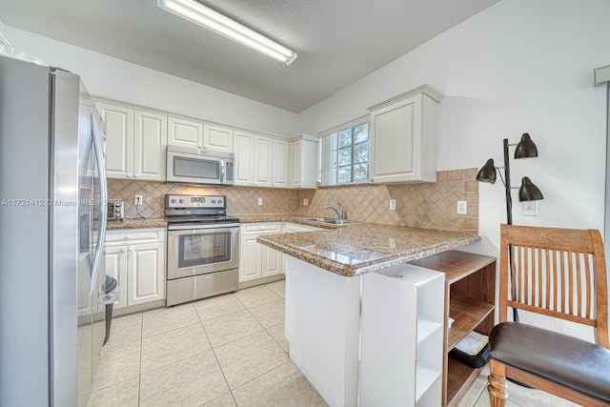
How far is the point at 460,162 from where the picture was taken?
1910 millimetres

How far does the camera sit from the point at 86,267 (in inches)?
44.3

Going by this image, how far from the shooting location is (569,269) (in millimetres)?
1086

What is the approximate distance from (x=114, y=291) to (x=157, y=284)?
75cm

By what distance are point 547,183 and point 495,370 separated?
1284 mm

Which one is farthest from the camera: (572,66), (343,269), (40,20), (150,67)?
(150,67)

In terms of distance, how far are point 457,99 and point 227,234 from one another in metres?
2.80

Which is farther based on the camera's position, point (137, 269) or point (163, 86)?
point (163, 86)

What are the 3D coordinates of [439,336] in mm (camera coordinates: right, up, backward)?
(688, -681, -1109)

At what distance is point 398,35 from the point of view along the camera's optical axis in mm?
2070

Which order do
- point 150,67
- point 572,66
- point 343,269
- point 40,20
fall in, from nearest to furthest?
1. point 343,269
2. point 572,66
3. point 40,20
4. point 150,67

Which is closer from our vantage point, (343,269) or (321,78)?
(343,269)

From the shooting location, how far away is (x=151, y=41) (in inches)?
86.6

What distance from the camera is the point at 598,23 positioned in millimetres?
1336

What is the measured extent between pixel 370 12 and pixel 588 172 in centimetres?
190

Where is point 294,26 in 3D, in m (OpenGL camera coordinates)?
(-0.10, 1.60, -1.97)

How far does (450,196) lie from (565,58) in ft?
3.66

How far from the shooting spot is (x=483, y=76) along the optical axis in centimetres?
179

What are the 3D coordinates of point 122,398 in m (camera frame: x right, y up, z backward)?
(-1.08, -1.16, -1.29)

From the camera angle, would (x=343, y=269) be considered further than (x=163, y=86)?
No

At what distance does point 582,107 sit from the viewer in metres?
1.36

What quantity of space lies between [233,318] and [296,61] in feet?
9.37

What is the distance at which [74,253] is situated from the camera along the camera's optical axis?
3.22 feet
